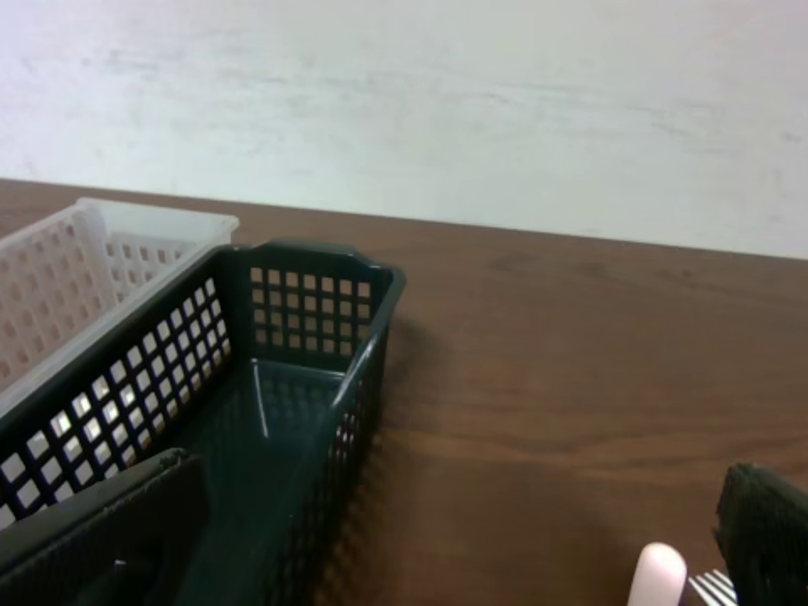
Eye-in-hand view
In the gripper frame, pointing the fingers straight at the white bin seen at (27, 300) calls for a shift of 28.4 centimetres left and 7.6 centimetres down.
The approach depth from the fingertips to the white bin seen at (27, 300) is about 24.9 centimetres.
